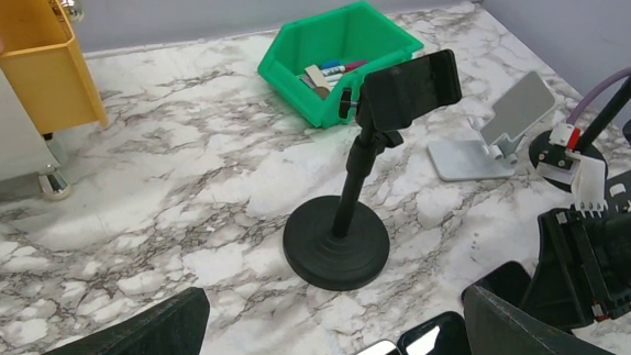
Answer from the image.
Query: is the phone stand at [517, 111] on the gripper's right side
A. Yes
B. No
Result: A. Yes
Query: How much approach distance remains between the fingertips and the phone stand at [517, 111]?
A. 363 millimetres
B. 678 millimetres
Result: A. 363 millimetres
